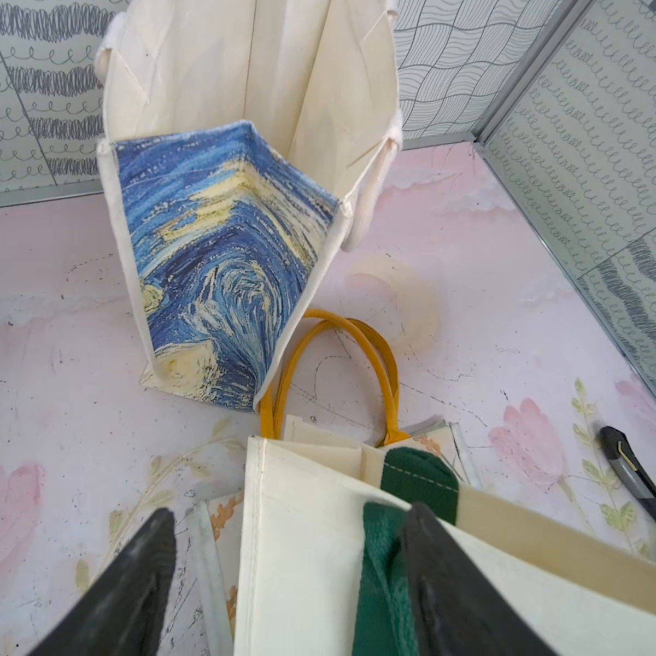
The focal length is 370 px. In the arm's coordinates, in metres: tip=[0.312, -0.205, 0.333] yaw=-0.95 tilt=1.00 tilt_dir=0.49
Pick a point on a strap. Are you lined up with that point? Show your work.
Strap: at (368, 338)
Spot straight below the gripper: (226, 539)
Gap right in the image ~ 0.167 m
Gap up in the image ~ 0.220 m
Image right, in the arm's axes = (cos(yaw), sin(yaw)) = (cos(-0.95), sin(-0.95)) = (0.582, -0.813)
Image up, in the arm's axes = (-sin(yaw), cos(yaw)) = (0.813, 0.582)
Move = gap right * image right + gap up * image up = 0.167 * (0.582, -0.813) + 0.220 * (0.813, 0.582) = (0.276, -0.008) m
Target = tip + move = (0.312, -0.205) + (0.276, -0.008) = (0.588, -0.213) m
Length of the move = sqrt(0.276**2 + (-0.008)**2) = 0.276 m
Lined up (within 0.02 m)? 0.276 >= 0.02, so no
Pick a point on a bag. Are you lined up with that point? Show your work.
Bag: at (248, 148)
Spot straight below the gripper: (226, 539)
Gap right in the image ~ -0.018 m (measured parallel to the ground, though from here the point appears right of the landing spot)
Gap up in the image ~ 0.174 m
Image right, in the arm's axes = (cos(yaw), sin(yaw)) = (cos(-0.95), sin(-0.95)) = (0.582, -0.813)
Image up, in the arm's axes = (-sin(yaw), cos(yaw)) = (0.813, 0.582)
Move = gap right * image right + gap up * image up = -0.018 * (0.582, -0.813) + 0.174 * (0.813, 0.582) = (0.131, 0.116) m
Target = tip + move = (0.312, -0.205) + (0.131, 0.116) = (0.443, -0.089) m
Length of the move = sqrt(0.131**2 + 0.116**2) = 0.175 m
Lined up (within 0.02 m)? 0.175 >= 0.02, so no
